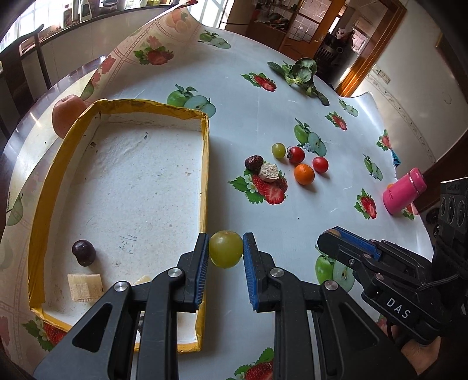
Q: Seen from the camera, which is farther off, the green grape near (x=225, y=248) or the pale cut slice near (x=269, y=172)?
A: The pale cut slice.
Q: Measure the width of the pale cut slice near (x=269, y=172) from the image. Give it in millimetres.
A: 30 mm.
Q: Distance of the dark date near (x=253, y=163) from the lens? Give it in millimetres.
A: 255 mm.
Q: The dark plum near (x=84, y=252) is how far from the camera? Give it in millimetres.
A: 133 mm.
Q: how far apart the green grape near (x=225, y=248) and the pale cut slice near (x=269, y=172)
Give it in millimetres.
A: 170 mm.
